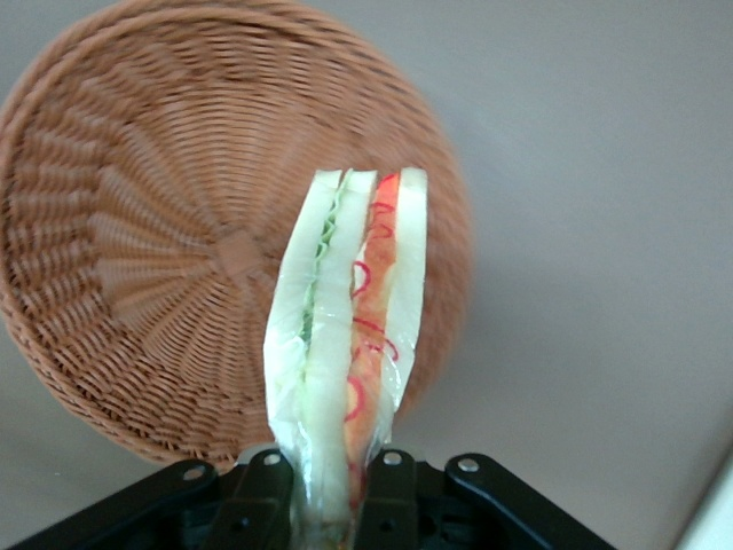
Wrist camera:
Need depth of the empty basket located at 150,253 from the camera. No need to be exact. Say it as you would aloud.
thirty-one centimetres
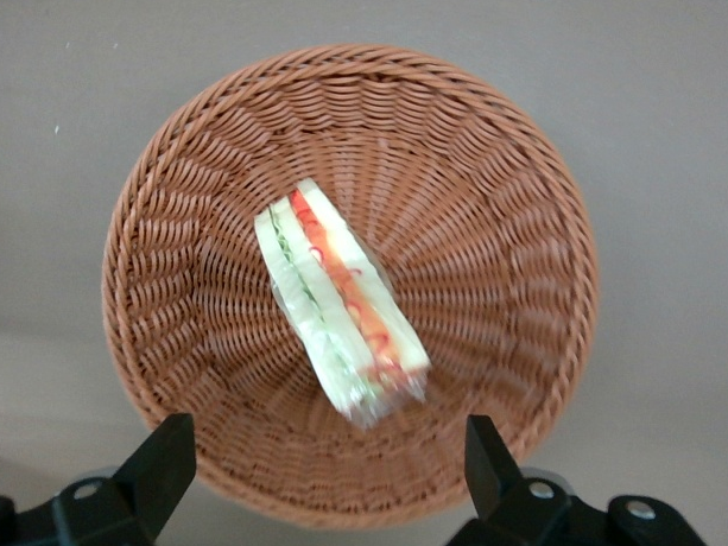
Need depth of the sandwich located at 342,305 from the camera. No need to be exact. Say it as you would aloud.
twenty-two centimetres
